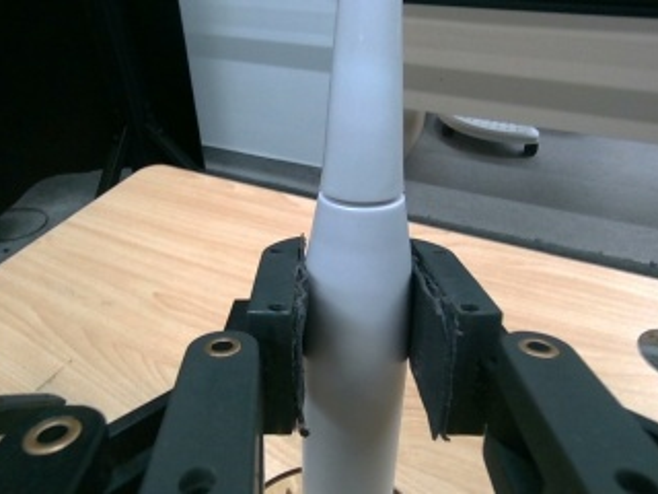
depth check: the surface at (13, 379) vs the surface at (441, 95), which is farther the surface at (441, 95)
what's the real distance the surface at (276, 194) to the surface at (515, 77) about 97.4 centimeters
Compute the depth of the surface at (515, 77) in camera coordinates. about 119.1 centimeters
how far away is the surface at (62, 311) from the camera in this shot about 35.4 centimeters
